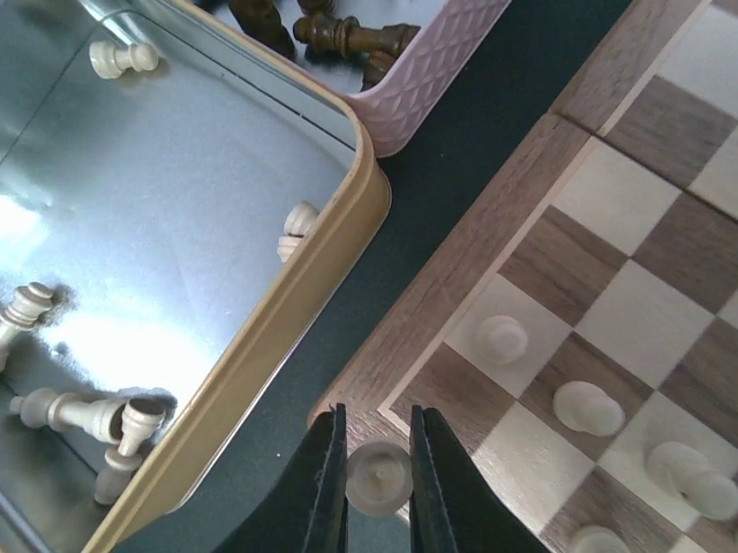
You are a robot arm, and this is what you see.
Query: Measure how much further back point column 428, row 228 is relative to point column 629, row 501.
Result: 4.7cm
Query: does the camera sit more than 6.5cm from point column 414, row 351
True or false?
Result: True
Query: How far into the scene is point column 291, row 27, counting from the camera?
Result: 20.6cm
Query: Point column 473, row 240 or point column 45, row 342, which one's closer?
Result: Point column 473, row 240
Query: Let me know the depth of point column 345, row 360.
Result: 18.6cm
